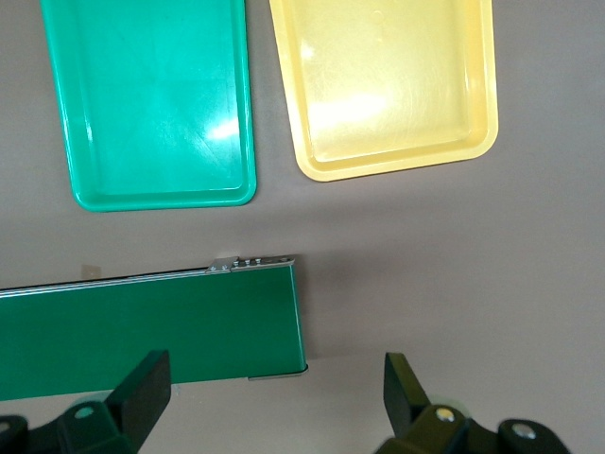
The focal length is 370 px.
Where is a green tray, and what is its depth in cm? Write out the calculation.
Location: (152, 84)
Edge pixels: (60, 107), (249, 95)
Apparent size = sqrt((249 - 60)**2 + (107 - 95)**2) = 189 px
True size ~ 25.0 cm
Depth = focal length * true size / apparent size = 370 * 25.0 / 189 = 48.9 cm
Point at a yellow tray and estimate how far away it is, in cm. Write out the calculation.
Location: (389, 79)
Edge pixels: (286, 91), (494, 79)
Apparent size = sqrt((494 - 286)**2 + (91 - 79)**2) = 208 px
True size ~ 26.7 cm
Depth = focal length * true size / apparent size = 370 * 26.7 / 208 = 47.5 cm
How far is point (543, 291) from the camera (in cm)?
54.1
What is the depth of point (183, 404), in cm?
58.5
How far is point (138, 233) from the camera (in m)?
0.532
